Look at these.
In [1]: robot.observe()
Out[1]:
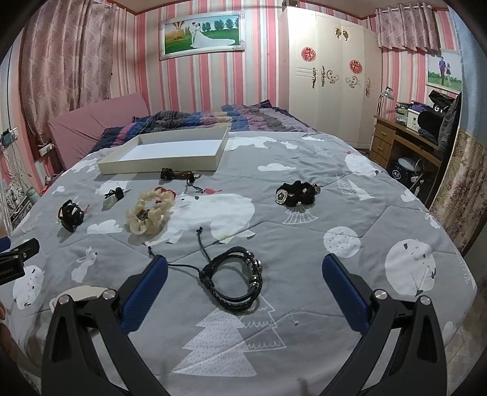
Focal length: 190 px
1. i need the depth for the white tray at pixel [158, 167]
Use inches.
15.0 inches
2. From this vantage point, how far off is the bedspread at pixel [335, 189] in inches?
12.8 inches
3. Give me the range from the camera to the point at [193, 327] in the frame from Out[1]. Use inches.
5.4 inches
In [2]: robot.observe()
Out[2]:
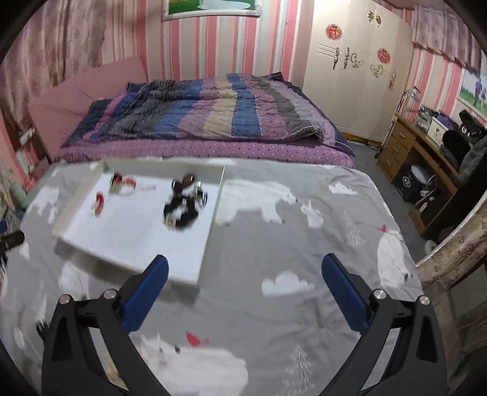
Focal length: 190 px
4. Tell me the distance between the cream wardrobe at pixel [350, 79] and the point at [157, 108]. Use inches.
86.5 inches
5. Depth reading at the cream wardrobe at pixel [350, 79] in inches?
66.5 inches
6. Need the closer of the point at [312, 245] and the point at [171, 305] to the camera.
the point at [171, 305]
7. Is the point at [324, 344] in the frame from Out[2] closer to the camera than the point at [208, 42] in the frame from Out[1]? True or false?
true
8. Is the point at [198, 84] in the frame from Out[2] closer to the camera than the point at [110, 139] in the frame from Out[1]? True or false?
false
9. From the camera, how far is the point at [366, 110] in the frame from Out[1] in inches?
87.2 inches
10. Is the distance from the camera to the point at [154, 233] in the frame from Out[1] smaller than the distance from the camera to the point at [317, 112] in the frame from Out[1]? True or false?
true
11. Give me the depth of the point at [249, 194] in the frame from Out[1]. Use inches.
12.4 inches
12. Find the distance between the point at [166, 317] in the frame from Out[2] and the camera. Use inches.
8.1 inches
